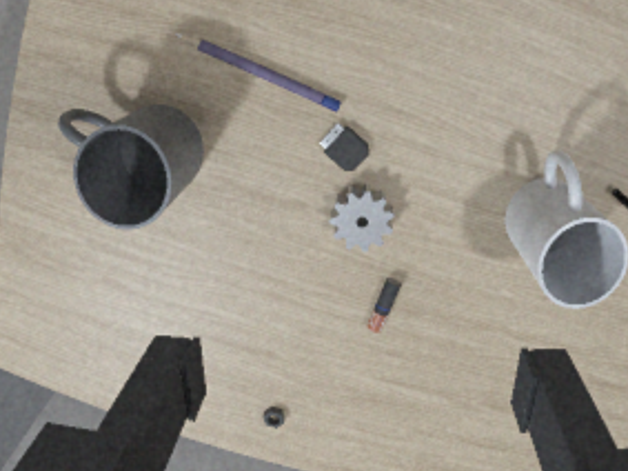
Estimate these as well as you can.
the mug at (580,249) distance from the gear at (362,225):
18.6 cm
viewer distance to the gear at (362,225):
47.5 cm
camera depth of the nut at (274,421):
57.4 cm
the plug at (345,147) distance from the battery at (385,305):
14.3 cm
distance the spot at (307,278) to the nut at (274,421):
16.5 cm
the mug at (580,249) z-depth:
45.7 cm
